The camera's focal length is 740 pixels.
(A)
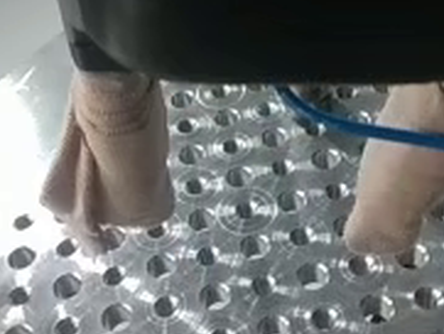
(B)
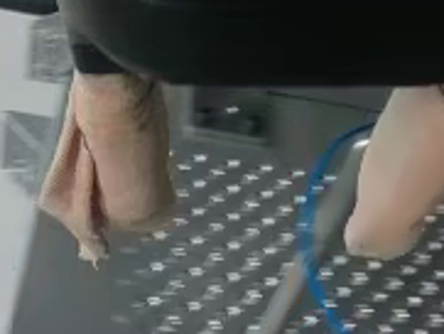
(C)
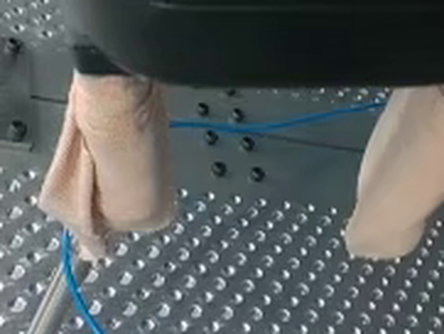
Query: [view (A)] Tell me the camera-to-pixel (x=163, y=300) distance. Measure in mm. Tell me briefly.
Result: That's 213 millimeters.
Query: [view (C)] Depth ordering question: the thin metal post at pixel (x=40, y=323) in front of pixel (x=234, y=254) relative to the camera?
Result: yes
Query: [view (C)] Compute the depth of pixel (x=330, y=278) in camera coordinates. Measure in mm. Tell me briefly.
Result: Its depth is about 491 millimeters.
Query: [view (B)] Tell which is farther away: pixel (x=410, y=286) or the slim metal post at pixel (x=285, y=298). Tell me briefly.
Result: Probably pixel (x=410, y=286).
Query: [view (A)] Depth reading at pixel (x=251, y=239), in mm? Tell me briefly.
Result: That's 223 millimeters.
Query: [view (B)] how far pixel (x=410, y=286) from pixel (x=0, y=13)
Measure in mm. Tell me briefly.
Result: Estimated: 348 millimeters.
